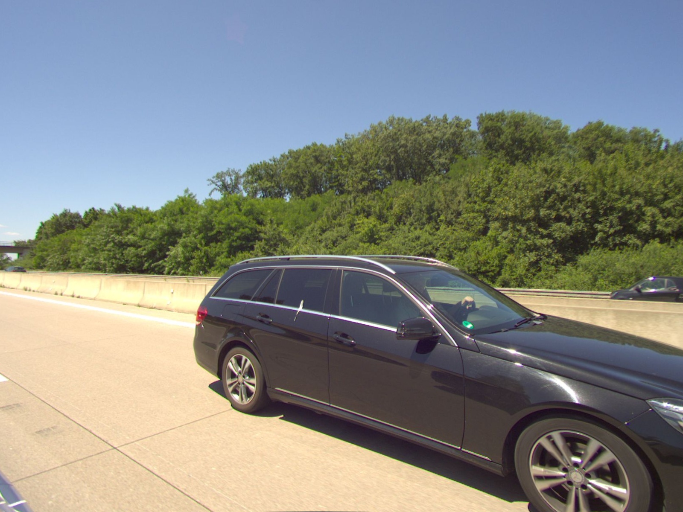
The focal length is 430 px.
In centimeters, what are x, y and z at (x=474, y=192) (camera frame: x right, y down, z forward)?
(1134, -526, 3691)

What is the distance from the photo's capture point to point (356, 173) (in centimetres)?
7167

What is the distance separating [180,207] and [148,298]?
5082cm

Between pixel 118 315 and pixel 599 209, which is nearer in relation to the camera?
pixel 118 315

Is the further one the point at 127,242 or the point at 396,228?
the point at 127,242

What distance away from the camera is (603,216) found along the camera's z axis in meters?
30.0

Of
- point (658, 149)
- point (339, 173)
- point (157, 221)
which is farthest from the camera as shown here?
point (339, 173)

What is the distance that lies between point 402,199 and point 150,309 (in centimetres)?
3375

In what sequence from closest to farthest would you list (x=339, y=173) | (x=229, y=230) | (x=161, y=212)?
(x=229, y=230)
(x=161, y=212)
(x=339, y=173)

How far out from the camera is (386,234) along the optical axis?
124 ft

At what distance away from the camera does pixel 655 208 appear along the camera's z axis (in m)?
27.8

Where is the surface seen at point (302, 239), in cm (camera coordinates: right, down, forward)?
(-491, -198, 5249)

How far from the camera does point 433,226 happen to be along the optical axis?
3612cm

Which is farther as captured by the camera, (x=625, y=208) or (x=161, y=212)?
(x=161, y=212)

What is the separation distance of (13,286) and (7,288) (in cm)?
107

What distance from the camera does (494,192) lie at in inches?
1389

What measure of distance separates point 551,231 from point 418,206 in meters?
11.2

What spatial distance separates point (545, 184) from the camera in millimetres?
31202

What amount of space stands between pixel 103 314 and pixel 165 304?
169 centimetres

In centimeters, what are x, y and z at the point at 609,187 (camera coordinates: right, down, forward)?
(1867, -470, 3072)

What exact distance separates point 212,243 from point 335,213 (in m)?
21.9

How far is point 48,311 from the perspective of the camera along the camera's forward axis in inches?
494

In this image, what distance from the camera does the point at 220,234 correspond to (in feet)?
190
